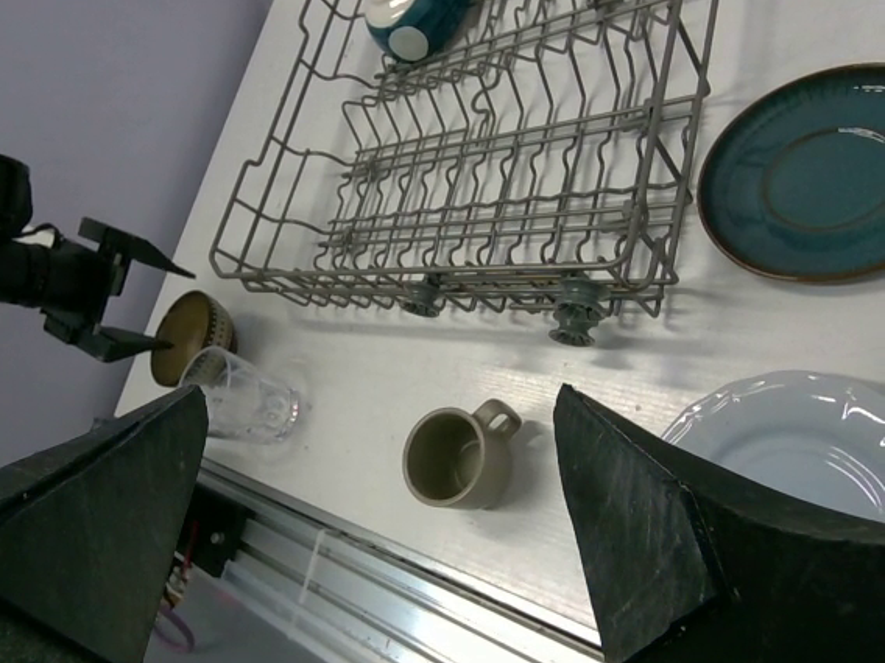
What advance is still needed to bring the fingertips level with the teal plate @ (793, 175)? 23.1 centimeters.
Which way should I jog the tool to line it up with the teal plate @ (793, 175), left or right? Right.
